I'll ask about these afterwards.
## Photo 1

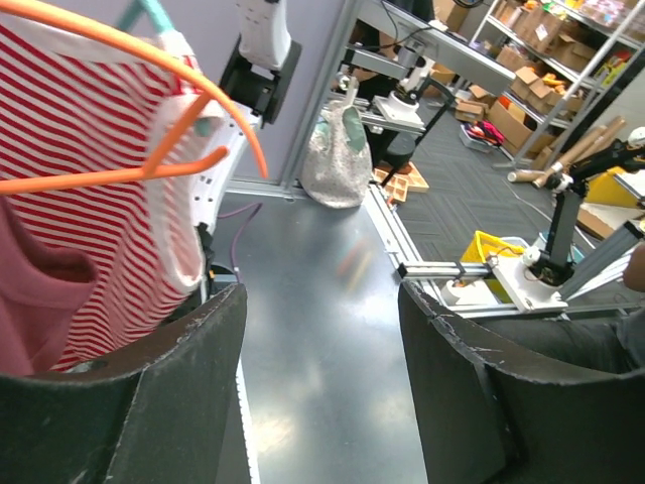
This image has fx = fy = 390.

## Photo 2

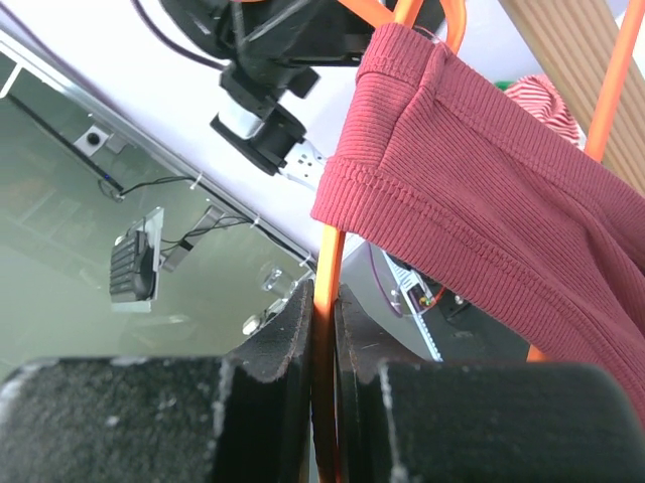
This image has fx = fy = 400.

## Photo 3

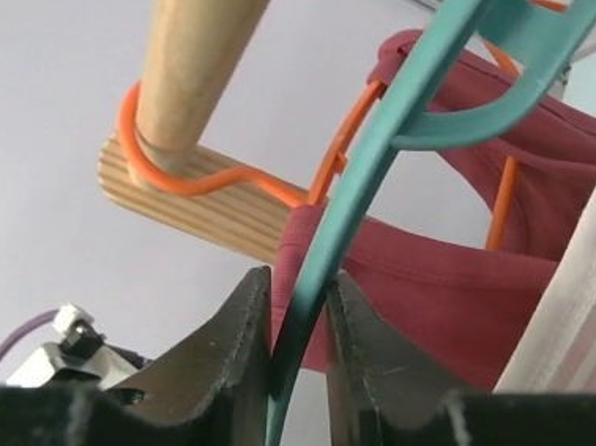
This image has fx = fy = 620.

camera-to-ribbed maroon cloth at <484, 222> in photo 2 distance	12.5 cm
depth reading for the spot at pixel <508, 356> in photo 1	7.9 cm
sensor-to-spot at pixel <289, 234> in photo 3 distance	26.5 cm
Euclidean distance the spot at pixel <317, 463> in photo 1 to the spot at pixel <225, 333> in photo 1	49.6 cm
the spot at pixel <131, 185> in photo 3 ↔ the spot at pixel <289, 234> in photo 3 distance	10.4 cm
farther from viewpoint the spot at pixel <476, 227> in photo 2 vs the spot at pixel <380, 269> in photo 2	the spot at pixel <380, 269> in photo 2
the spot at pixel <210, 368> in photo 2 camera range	3.5 cm
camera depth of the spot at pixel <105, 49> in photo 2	72.5 cm
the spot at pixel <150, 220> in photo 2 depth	80.4 cm
